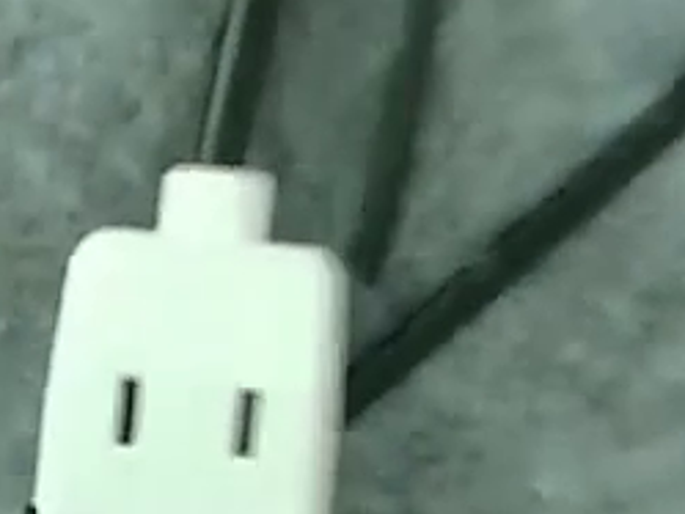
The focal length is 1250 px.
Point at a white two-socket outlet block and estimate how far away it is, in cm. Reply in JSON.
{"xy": [193, 399], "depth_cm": 12.1}
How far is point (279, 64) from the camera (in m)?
0.137
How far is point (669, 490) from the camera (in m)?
0.154
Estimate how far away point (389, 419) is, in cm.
14.8
